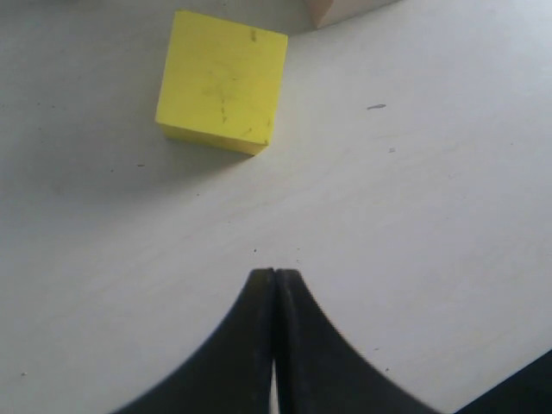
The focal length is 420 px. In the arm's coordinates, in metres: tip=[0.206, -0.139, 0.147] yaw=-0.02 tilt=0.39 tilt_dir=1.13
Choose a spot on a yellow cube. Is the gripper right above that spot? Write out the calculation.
Yellow cube: pixel (222, 65)
Where the gripper would land: (235, 233)
Offset right in the picture ≈ -0.011 m
Offset up in the picture ≈ 0.096 m
Picture right, in the arm's axes = (cos(yaw), sin(yaw)) = (cos(-0.02), sin(-0.02)) = (1.000, -0.020)
Picture up, in the arm's axes = (-sin(yaw), cos(yaw)) = (0.020, 1.000)
Move = offset right · picture right + offset up · picture up = -0.011 · (1.000, -0.020) + 0.096 · (0.020, 1.000) = (-0.009, 0.096) m
Target = tip + move = (0.206, -0.139) + (-0.009, 0.096) = (0.197, -0.043) m
Length of the move = √((-0.009)² + 0.096²) = 0.096 m
Lined up (within 0.02 m)? 0.096 ≥ 0.02, so no
